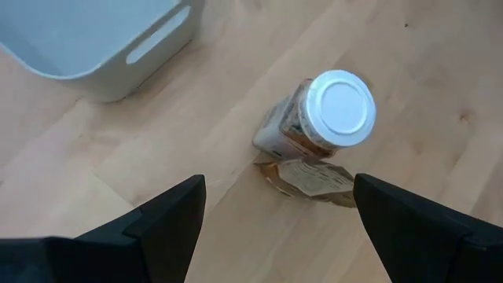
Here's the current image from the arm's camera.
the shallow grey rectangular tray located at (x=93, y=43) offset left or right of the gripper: left 5.7 inches
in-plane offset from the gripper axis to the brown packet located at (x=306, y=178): right 1.0 inches, down 0.9 inches
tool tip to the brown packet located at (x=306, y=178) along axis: 2.0 inches
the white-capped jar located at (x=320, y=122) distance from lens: 5.4 inches
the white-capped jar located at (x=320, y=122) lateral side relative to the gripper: right
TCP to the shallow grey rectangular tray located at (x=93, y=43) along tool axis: 5.0 inches
